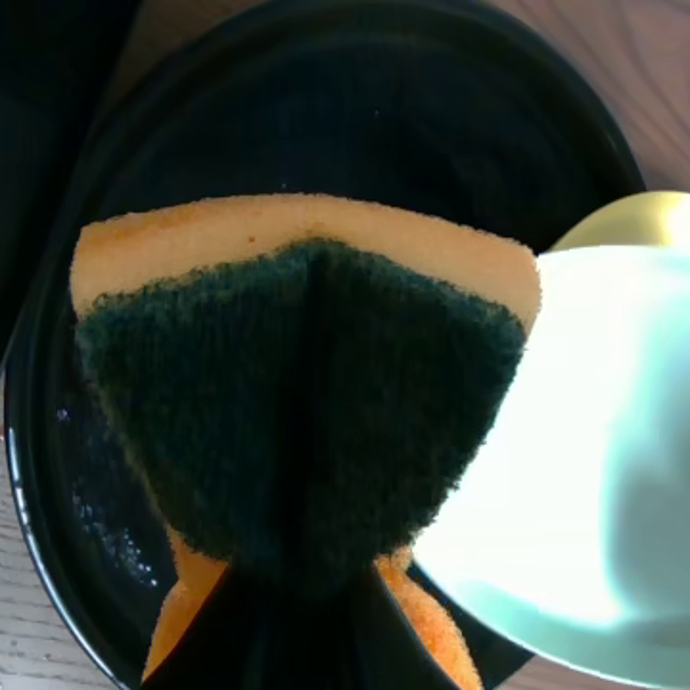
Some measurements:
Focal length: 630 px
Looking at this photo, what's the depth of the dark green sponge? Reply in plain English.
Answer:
The depth of the dark green sponge is 0.07 metres.
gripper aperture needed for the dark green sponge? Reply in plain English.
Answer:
Edge to edge, the dark green sponge spans 0.05 metres.
